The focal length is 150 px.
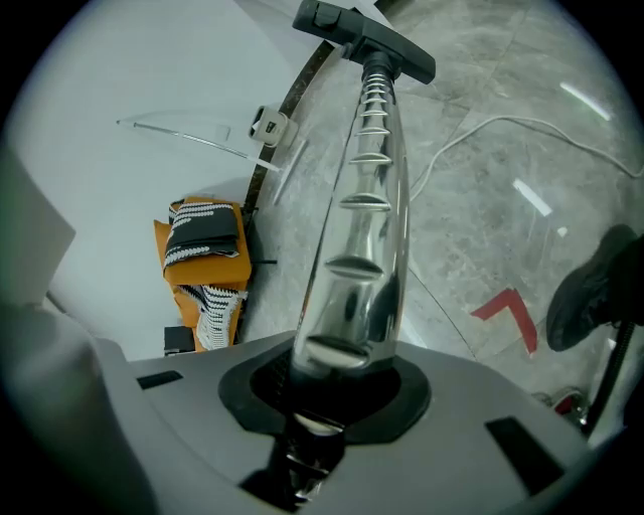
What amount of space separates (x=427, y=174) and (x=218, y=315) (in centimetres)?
115.1

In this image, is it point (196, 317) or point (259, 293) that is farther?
point (196, 317)

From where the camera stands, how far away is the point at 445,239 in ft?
0.898

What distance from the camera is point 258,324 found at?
1.126 meters

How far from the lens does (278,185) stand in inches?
33.90

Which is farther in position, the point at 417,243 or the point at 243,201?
the point at 243,201

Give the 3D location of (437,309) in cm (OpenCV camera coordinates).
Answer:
(24.6, 11.4, 28.2)

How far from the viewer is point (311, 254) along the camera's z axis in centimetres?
60.7

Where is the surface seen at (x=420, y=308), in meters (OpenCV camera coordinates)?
(0.219, 0.118, 0.310)

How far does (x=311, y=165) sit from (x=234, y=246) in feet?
1.744

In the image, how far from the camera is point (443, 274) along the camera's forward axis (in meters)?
0.277

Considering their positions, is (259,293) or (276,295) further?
(259,293)

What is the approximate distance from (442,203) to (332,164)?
409 millimetres

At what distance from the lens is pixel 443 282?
27.6cm

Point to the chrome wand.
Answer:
(367, 202)

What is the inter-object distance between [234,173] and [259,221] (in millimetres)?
401

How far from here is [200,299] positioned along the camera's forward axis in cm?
66.4

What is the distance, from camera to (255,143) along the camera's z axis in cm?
84.6
